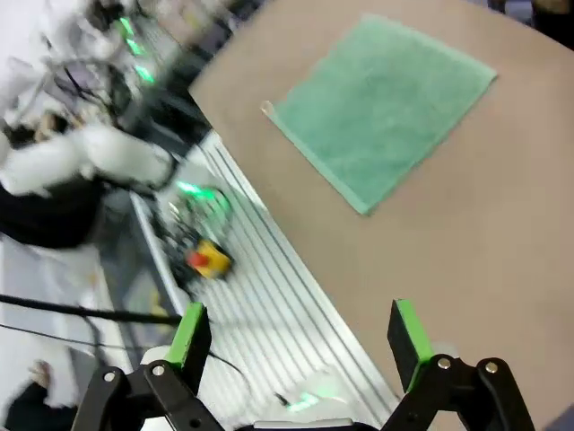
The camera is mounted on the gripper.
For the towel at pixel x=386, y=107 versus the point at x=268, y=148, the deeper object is the point at x=268, y=148.
